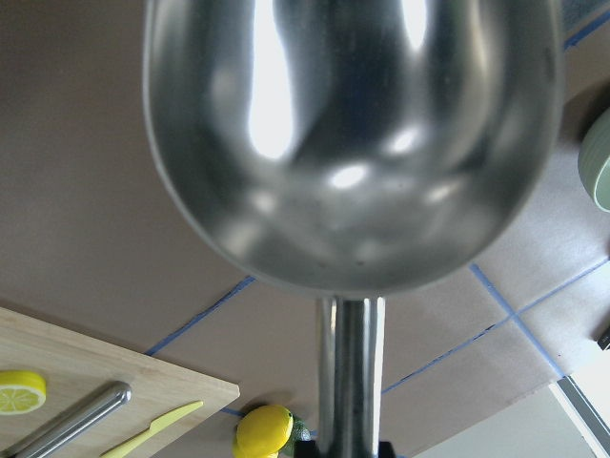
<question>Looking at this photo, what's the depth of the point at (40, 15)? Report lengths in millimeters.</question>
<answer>253 mm.</answer>
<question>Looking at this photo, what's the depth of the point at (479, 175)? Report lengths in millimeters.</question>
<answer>139 mm.</answer>
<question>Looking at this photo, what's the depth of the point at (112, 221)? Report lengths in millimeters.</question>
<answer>363 mm.</answer>
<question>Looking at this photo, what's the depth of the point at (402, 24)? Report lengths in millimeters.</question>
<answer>150 mm.</answer>
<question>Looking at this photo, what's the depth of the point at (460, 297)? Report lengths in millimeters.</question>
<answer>597 mm.</answer>
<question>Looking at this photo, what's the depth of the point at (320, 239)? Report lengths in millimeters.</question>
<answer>127 mm.</answer>
